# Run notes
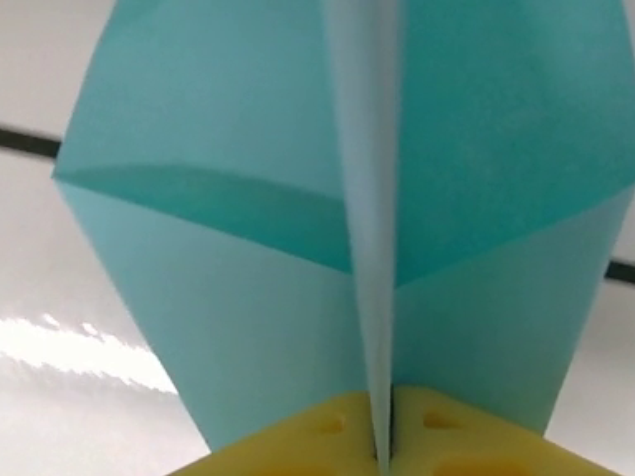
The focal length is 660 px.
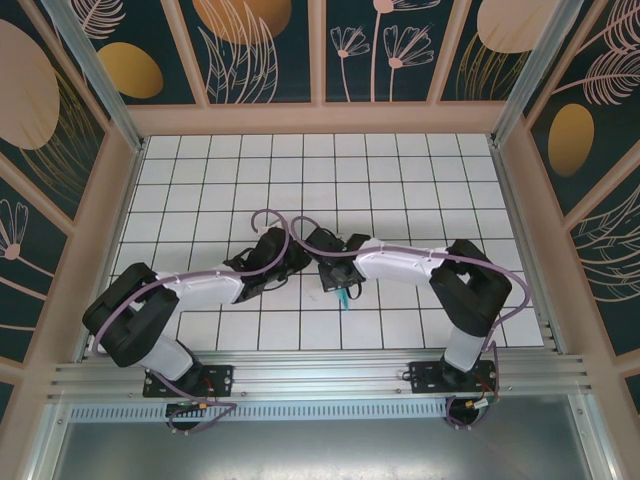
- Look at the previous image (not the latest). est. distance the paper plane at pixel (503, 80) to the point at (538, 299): 37 millimeters
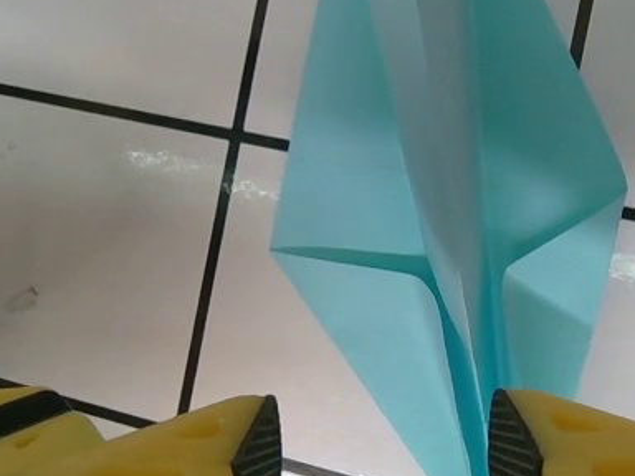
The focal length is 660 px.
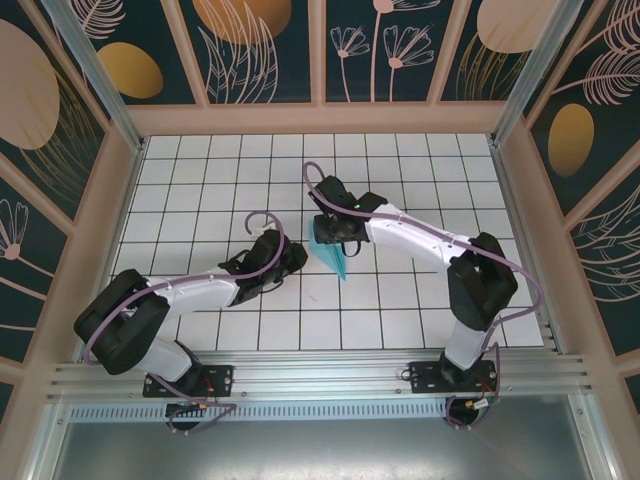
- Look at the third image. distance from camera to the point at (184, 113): 217 millimeters
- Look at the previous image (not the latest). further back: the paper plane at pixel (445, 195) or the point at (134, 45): the point at (134, 45)
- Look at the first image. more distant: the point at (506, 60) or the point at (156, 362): the point at (156, 362)
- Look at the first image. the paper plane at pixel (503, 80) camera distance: 97 millimeters
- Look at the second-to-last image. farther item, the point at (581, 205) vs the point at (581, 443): the point at (581, 205)
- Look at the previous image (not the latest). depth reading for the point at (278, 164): 211 millimeters
